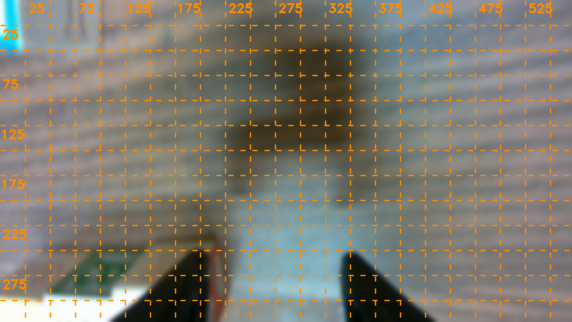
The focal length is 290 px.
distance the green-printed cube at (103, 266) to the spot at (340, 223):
101 millimeters.
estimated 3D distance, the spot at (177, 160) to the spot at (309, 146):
52 millimeters.
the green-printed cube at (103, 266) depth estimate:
122 millimeters.
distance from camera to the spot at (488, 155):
100 millimeters.
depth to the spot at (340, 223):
115 millimeters.
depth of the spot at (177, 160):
115 millimeters.
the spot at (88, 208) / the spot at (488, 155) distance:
162 millimeters.
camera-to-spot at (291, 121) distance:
104 millimeters.
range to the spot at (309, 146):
106 millimeters.
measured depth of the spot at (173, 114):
109 millimeters.
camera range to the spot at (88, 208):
127 millimeters.
